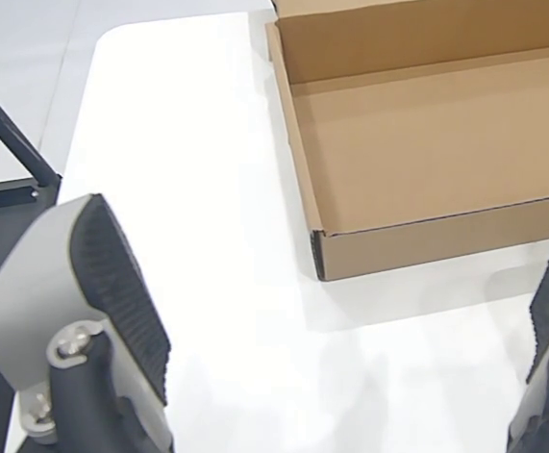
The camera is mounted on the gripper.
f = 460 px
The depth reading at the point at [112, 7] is 1.466 m.
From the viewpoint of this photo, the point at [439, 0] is 0.373 m away.
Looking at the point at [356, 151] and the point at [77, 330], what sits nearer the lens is the point at [77, 330].
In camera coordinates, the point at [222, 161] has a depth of 0.386 m.
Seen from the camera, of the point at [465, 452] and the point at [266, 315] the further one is the point at [266, 315].
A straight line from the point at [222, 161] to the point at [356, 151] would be 0.112 m long.
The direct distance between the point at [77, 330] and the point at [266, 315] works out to 0.231 m.
